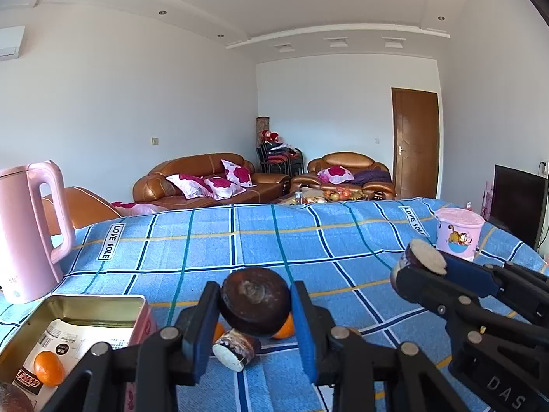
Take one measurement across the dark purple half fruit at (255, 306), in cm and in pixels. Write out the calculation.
True size ≈ 3.5 cm
Edge pixels: (255, 266), (255, 337)
Apparent size = 337 − 266 = 71 px
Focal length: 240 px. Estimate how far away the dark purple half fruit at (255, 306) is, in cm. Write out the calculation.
Distance from the camera = focal length × true size / apparent size = 240 × 3.5 / 71 = 11.8 cm
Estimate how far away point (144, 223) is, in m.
0.428
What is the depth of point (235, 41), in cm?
304.3
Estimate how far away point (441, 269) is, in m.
0.108
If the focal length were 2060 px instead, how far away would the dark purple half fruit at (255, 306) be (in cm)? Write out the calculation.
Distance from the camera = focal length × true size / apparent size = 2060 × 3.5 / 71 = 101.5 cm
